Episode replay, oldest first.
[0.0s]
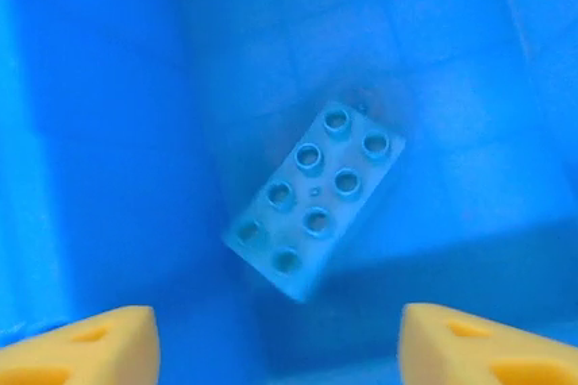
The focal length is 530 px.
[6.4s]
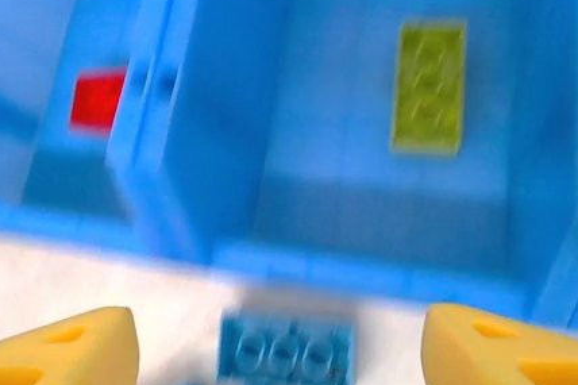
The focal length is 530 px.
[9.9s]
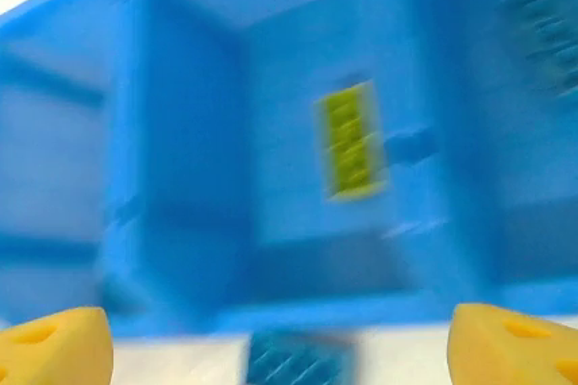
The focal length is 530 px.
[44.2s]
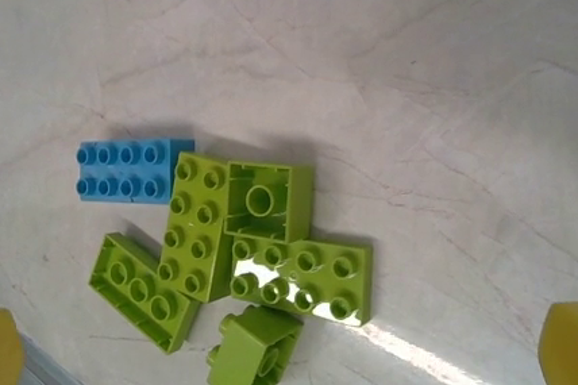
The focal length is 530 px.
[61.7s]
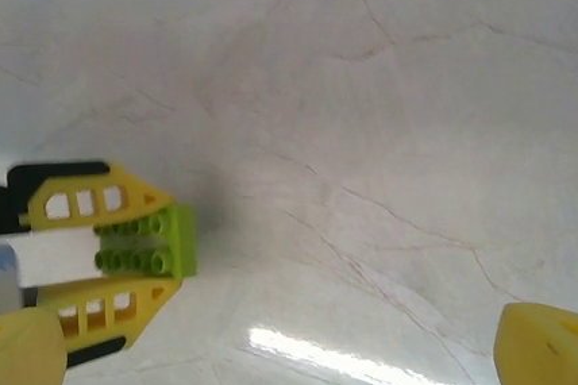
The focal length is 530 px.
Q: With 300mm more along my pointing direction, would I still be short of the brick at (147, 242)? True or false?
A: false
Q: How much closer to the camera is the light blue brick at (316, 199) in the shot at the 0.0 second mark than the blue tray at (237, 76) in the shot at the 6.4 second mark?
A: 60mm
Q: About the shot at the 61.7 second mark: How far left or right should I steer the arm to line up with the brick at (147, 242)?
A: 56mm to the left
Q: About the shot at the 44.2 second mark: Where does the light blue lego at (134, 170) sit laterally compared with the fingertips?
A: 69mm to the left
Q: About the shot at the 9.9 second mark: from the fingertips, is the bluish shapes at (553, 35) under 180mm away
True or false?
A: false
